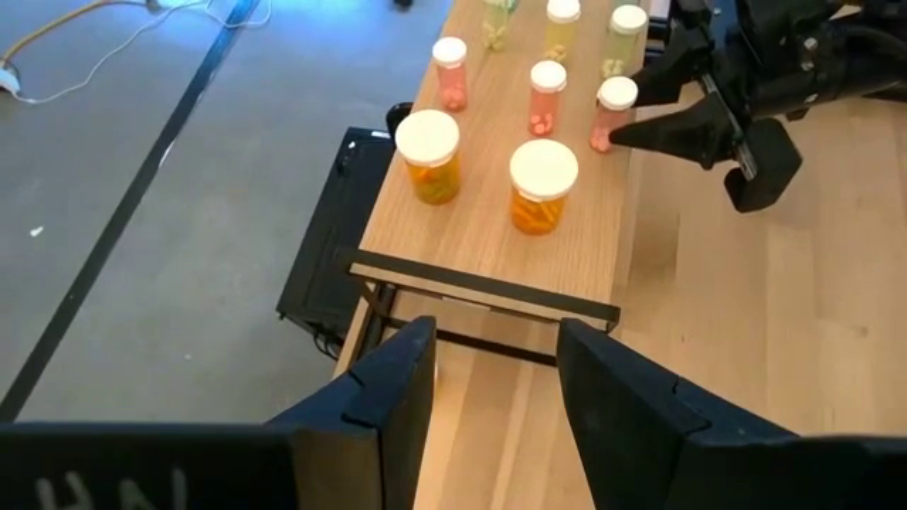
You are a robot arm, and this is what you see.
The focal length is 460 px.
Question: The gripper should point straight at the small pink-red medicine bottle located at (549,72). How far must it move in each in-plane direction?
A) right by 6.2 cm, then down by 7.1 cm
B) right by 6.2 cm, then up by 7.1 cm
C) left by 6.2 cm, then up by 7.1 cm
D) left by 6.2 cm, then down by 7.1 cm
Answer: B)

Question: Robot, how far forward along the gripper's pointing direction is the small pink medicine bottle located at (618,91) from your fingertips?
A) 14.4 cm
B) 27.7 cm
Answer: B)

Question: If I want the jaws centered on the small pink medicine bottle located at (618,91) vertically in the wrist view, how far up or down do I go?
A) up by 5.7 cm
B) down by 5.7 cm
Answer: A)

Question: The white cap located at (543,160): still ahead of the fingertips after they advance 47 cm in the direction they face?
A) No
B) Yes
Answer: A)

Question: The white cap located at (543,160) left of the gripper?
A) No
B) Yes
Answer: A)

